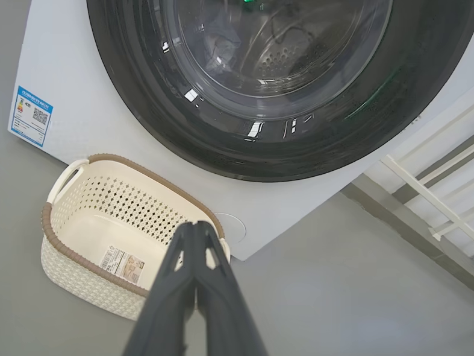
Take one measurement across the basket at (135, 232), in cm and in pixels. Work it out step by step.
Real size ≈ 23.4 cm
Opposite edges: (94, 305), (166, 180)
Size in pixels = √((166 - 94)² + (305 - 180)²) = 144 px
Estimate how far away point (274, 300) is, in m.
0.685
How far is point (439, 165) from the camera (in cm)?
131.1
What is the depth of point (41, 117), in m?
0.521
